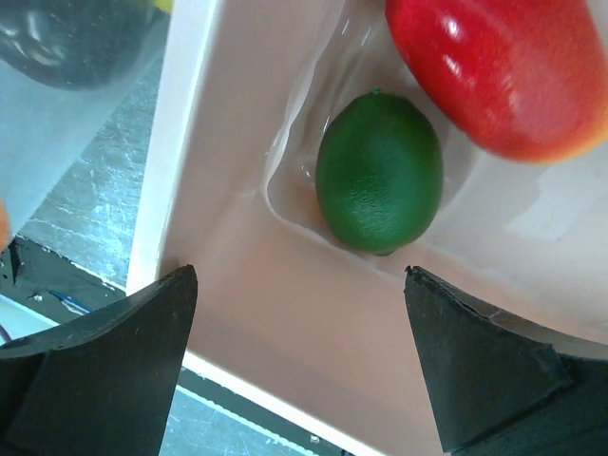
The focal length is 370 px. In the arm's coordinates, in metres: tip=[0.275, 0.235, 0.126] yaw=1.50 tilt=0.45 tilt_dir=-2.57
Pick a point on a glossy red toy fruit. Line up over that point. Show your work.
Glossy red toy fruit: at (514, 70)
Spot straight below the gripper: (348, 168)
Offset right in the picture ≈ 0.071 m
Offset up in the picture ≈ 0.070 m
Picture right, in the arm's axes = (cos(yaw), sin(yaw)) = (cos(1.50), sin(1.50)) = (0.071, 0.997)
Picture up, in the arm's axes = (-sin(yaw), cos(yaw)) = (-0.997, 0.071)
Move = offset right × picture right + offset up × picture up = 0.071 × (0.071, 0.997) + 0.070 × (-0.997, 0.071) = (-0.065, 0.076) m
Goal = tip + move = (0.275, 0.235) + (-0.065, 0.076) = (0.210, 0.311) m
Length of the move = √((-0.065)² + 0.076²) = 0.100 m
Lined up before the move (within 0.02 m)? 0.100 ≥ 0.02, so no
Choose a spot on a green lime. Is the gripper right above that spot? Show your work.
Green lime: at (378, 161)
Spot straight below the gripper: (348, 168)
Offset right in the picture ≈ 0.023 m
Offset up in the picture ≈ 0.029 m
Picture right, in the arm's axes = (cos(yaw), sin(yaw)) = (cos(1.50), sin(1.50)) = (0.071, 0.997)
Picture up, in the arm's axes = (-sin(yaw), cos(yaw)) = (-0.997, 0.071)
Move = offset right × picture right + offset up × picture up = 0.023 × (0.071, 0.997) + 0.029 × (-0.997, 0.071) = (-0.027, 0.025) m
Goal = tip + move = (0.275, 0.235) + (-0.027, 0.025) = (0.248, 0.260) m
Length of the move = √((-0.027)² + 0.025²) = 0.037 m
Lined up (within 0.02 m)? 0.037 ≥ 0.02, so no
